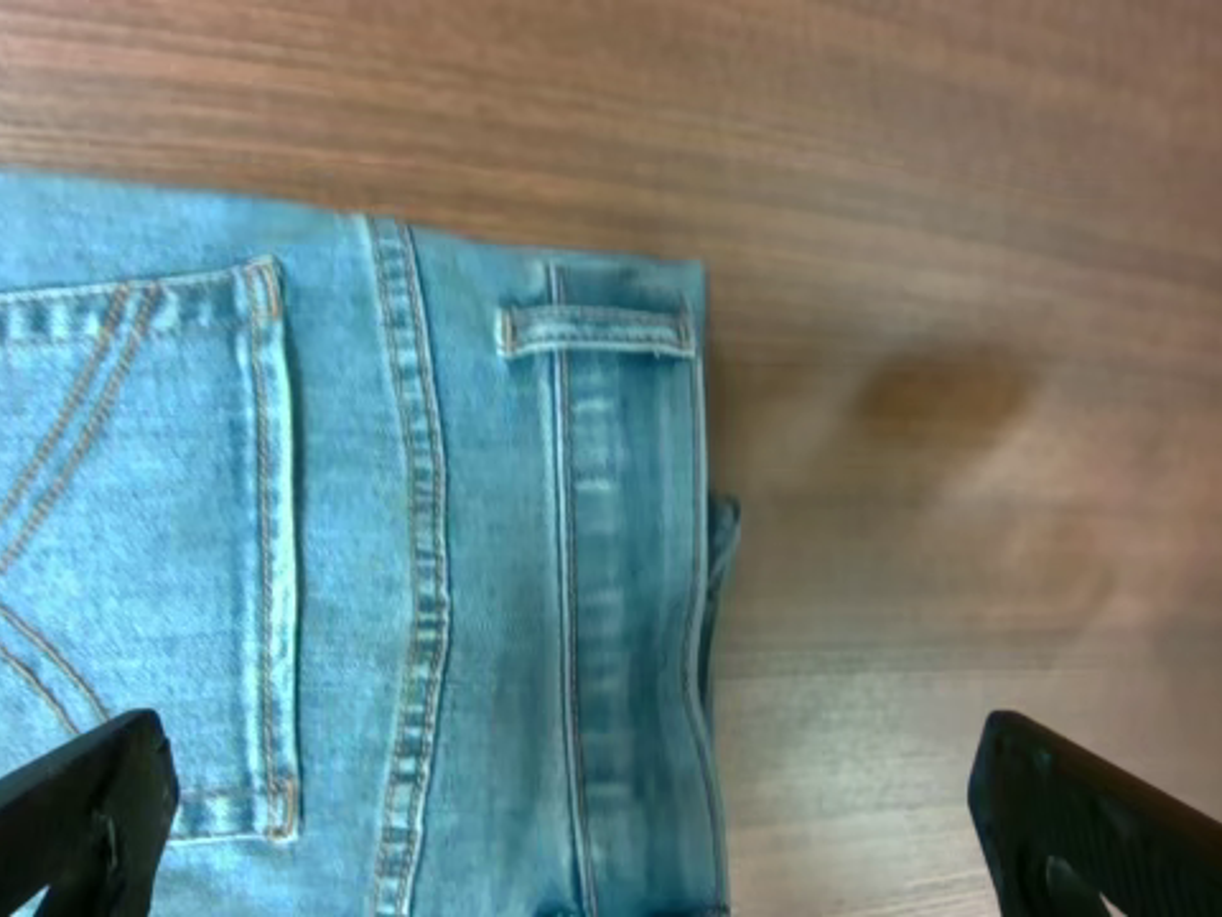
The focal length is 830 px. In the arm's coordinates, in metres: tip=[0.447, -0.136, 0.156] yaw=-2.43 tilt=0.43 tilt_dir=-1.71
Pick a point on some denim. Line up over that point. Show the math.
Denim: pixel (235, 462)
Going straight down, the gripper lands at: (397, 480)
Error right in the picture ≈ -0.044 m
Error up in the picture ≈ 0.007 m
Picture right, in the arm's axes = (cos(yaw), sin(yaw)) = (cos(-2.43), sin(-2.43)) = (-0.757, -0.653)
Picture up, in the arm's axes = (-sin(yaw), cos(yaw)) = (0.653, -0.757)
Move = error right × picture right + error up × picture up = -0.044 × (-0.757, -0.653) + 0.007 × (0.653, -0.757) = (0.038, 0.023) m
Target = tip + move = (0.447, -0.136) + (0.038, 0.023) = (0.485, -0.113) m
Length of the move = √(0.038² + 0.023²) = 0.044 m
Lined up before the move (within 0.02 m)? 0.044 ≥ 0.02, so no
